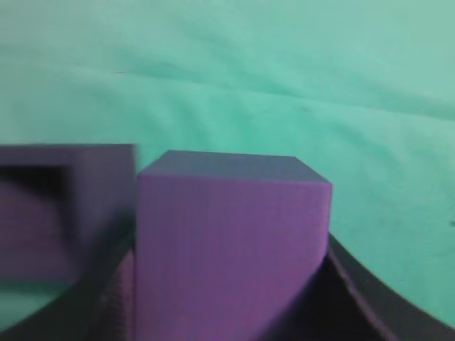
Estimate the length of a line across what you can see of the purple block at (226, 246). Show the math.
Real size ≈ 5.2 cm
Edge pixels: (137, 245), (325, 249)
Size in the image = √((325 − 137)² + (249 − 245)²) = 188 px
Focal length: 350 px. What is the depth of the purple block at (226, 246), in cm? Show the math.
Depth = focal length × real size ÷ size in the image = 350 × 5.2 ÷ 188 = 9.7 cm
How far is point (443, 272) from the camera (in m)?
0.247
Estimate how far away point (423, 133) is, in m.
0.241
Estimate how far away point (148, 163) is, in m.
0.269
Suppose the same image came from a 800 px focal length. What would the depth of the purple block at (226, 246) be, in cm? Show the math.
Depth = focal length × real size ÷ size in the image = 800 × 5.2 ÷ 188 = 22.1 cm
